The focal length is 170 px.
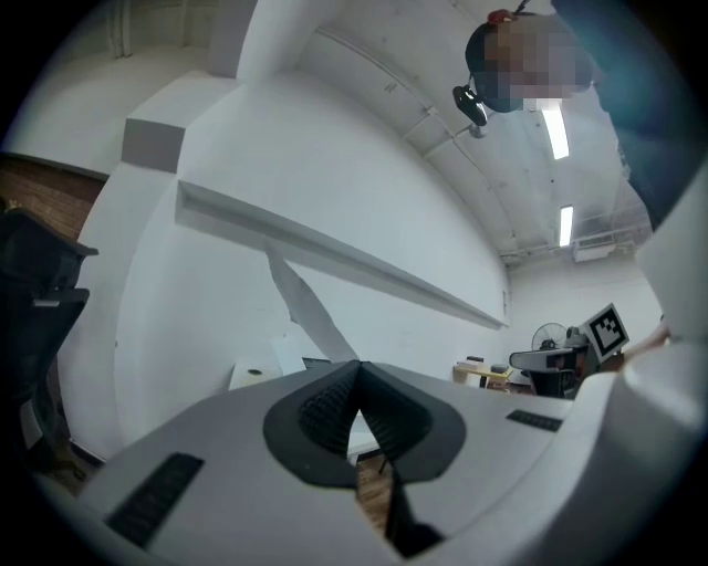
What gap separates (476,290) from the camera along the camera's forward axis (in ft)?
6.33

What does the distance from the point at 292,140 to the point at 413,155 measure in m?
1.39

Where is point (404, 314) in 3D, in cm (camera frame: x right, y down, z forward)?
(38.8, 25.2, 129.9)

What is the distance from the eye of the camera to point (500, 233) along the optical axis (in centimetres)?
263.3

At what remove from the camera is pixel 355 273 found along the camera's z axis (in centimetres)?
108.8

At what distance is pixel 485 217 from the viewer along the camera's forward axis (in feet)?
7.84

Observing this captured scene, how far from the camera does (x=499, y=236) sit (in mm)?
2693

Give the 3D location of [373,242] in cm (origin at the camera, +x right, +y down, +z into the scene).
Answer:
(10.7, -24.8, 100.2)

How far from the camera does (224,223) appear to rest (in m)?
0.69

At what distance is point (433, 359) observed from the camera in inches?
57.54

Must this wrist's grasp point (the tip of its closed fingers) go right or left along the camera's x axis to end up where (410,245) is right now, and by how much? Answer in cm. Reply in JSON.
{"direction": "right", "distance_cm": 40.8}

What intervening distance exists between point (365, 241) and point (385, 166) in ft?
2.56

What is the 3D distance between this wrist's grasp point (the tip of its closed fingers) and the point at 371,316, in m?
1.02

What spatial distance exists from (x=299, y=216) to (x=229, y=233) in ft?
1.21

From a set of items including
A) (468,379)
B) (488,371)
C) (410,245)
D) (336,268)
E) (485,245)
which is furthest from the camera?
(485,245)

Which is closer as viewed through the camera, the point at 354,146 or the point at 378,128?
the point at 354,146

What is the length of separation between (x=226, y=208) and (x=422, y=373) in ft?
6.10

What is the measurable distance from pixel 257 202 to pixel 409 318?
1.30 metres

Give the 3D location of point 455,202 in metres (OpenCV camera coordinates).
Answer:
(1.357, -1.100, 1.962)

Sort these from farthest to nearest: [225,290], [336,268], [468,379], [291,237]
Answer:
[468,379], [336,268], [291,237], [225,290]

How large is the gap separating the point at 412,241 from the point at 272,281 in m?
1.00

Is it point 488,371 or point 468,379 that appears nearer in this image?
point 488,371

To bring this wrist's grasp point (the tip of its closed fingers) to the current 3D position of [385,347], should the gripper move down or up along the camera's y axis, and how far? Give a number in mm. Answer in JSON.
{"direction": "down", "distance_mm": 413}

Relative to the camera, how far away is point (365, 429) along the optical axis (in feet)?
1.19

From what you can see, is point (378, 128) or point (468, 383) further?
point (468, 383)

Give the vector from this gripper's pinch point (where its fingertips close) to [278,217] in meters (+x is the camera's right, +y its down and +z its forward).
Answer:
(-0.373, -0.365, 0.607)

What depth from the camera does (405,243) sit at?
1.18 meters
